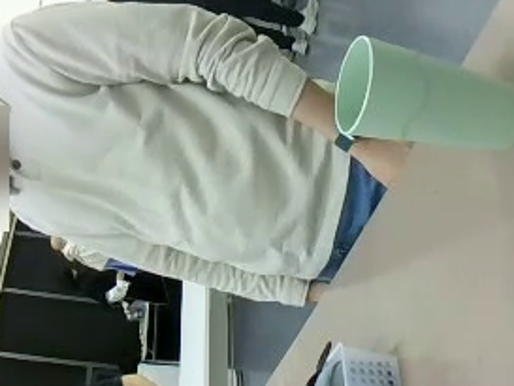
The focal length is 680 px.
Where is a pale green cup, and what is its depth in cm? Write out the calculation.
Location: (396, 93)
Endpoints: (418, 143), (442, 63)
Apparent span = sqrt((442 - 418)^2 + (143 - 63)^2) = 84 px
Actual span: about 7.2 cm
Distance from the camera = focal length * actual span / apparent span = 680 * 7.2 / 84 = 58.3 cm
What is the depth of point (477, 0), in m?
2.49
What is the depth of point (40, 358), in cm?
617.5
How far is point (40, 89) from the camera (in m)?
0.91
